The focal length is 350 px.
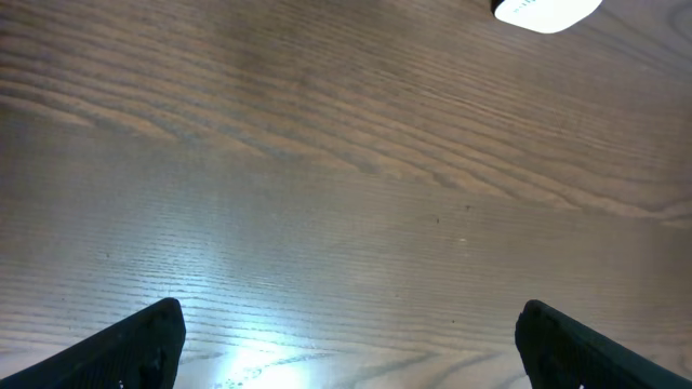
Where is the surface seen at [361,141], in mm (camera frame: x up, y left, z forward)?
(52, -12, 336)

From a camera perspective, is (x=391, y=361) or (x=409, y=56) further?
(x=391, y=361)

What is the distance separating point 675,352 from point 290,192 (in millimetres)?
586

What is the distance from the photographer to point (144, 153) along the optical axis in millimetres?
285

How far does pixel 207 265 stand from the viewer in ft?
1.006

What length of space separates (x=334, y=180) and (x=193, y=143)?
0.418 ft

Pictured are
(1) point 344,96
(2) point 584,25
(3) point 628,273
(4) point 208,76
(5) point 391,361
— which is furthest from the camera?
(3) point 628,273

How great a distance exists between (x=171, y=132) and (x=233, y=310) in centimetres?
16.4

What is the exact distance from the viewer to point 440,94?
355mm

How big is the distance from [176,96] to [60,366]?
27.1 cm

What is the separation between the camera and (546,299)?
418mm

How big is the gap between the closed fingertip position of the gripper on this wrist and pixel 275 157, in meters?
0.239

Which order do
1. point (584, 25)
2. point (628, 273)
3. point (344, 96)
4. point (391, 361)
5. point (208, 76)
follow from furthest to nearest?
point (628, 273), point (584, 25), point (391, 361), point (344, 96), point (208, 76)

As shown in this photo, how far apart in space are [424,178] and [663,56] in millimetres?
364

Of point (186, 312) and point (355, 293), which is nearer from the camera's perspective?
point (186, 312)

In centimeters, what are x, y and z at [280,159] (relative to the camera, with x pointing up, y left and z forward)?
(3.3, 6.2, 31.7)

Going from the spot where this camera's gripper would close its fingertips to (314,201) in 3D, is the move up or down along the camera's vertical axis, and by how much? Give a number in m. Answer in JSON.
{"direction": "up", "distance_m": 0.028}

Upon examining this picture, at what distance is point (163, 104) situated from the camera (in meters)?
0.286

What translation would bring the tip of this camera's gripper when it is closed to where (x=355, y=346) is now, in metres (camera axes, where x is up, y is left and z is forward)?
(-0.118, -0.007, 0.258)

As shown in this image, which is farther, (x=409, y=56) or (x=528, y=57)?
(x=528, y=57)

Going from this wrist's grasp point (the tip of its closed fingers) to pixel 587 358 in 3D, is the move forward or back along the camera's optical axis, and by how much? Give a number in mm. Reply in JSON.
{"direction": "back", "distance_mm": 27}

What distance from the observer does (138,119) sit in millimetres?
282

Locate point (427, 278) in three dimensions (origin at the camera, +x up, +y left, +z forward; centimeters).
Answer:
(-8.7, -8.2, 37.0)

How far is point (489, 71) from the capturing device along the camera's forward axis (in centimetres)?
37.0

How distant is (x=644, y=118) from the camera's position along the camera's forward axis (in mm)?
438

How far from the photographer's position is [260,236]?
317 mm

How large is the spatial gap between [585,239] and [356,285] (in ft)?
0.972
